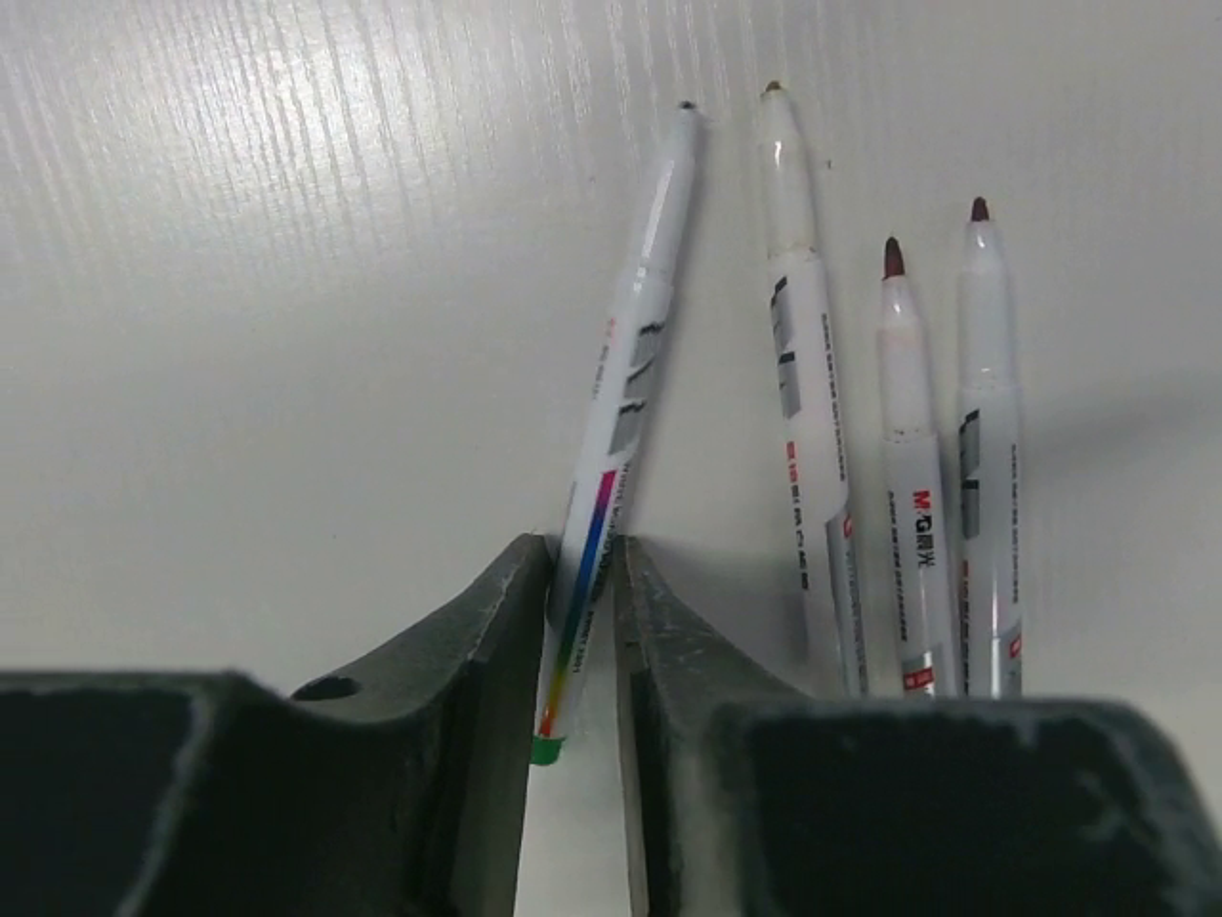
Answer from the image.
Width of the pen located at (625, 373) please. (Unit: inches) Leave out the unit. 0.4
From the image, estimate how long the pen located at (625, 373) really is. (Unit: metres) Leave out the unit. 0.132
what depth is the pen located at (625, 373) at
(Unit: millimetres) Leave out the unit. 138
